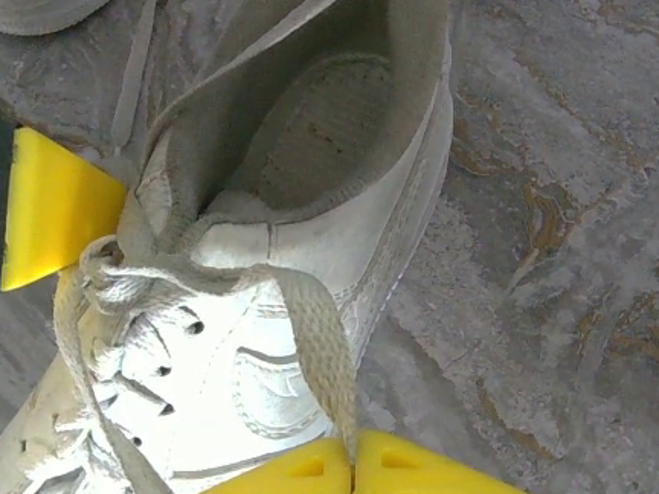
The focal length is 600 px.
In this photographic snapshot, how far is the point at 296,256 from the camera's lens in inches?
5.73

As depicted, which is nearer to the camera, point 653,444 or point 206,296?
point 206,296

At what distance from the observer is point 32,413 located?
6.25 inches

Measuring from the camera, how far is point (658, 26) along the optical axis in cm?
25.9

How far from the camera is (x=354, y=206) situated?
15.0cm

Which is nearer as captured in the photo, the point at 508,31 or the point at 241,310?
the point at 241,310

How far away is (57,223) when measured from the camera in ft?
0.437

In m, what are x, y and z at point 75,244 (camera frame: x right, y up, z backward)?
(-0.059, 0.001, -0.139)

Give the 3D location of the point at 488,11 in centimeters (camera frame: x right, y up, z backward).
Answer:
(7.3, 10.8, -26.8)

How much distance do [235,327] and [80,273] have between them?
37mm

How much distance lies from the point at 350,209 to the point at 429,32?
0.051 m

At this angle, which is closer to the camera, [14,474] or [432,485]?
[432,485]

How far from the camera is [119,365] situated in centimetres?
13.9

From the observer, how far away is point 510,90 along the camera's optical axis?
0.840 feet

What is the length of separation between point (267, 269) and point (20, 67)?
21.2 centimetres

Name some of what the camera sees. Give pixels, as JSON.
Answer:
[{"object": "laces", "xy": [321, 346]}]

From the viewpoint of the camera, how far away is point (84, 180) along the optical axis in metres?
0.140

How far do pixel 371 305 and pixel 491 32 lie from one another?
0.160 m
